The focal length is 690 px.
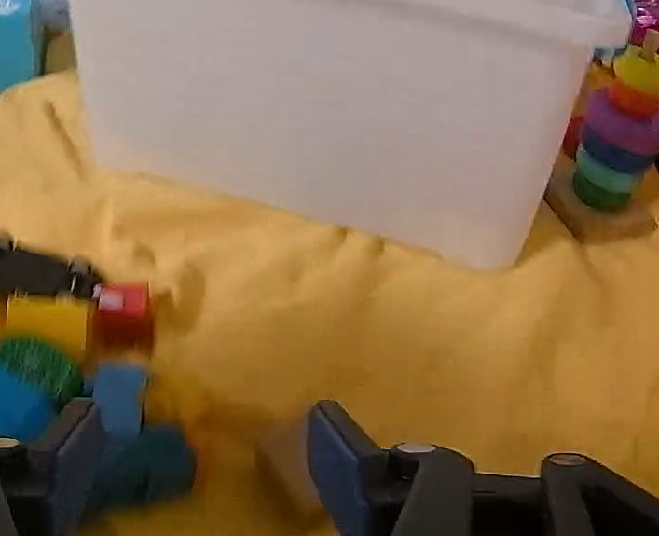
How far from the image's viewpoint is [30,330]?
0.773ft

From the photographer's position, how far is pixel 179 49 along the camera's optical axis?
0.968ft

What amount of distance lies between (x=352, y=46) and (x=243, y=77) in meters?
0.054

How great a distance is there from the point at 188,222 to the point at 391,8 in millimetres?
139

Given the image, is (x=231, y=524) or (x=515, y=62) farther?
(x=515, y=62)

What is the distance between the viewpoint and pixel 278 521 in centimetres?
21.6

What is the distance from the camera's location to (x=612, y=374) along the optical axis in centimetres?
27.7

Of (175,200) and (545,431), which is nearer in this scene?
(545,431)

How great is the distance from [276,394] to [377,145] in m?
0.116

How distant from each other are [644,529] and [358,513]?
0.041 meters

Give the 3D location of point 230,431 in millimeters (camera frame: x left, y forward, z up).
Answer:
(34, 241, -58)

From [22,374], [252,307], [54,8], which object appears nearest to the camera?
[22,374]

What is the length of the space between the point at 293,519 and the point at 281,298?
10.5cm

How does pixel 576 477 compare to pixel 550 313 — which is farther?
pixel 550 313

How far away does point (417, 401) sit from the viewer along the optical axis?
261 mm

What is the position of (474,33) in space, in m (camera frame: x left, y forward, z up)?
(-0.058, 0.251, 0.088)

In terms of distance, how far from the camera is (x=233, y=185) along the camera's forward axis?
0.336 metres

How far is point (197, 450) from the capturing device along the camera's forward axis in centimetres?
23.0

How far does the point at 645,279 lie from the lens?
328mm

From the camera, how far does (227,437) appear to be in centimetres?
23.9

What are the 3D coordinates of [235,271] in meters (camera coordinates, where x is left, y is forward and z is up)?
(0.041, 0.305, -0.002)

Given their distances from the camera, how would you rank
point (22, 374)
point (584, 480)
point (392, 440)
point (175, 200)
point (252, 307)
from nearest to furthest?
point (584, 480) → point (22, 374) → point (392, 440) → point (252, 307) → point (175, 200)

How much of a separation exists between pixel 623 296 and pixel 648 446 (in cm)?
9.1
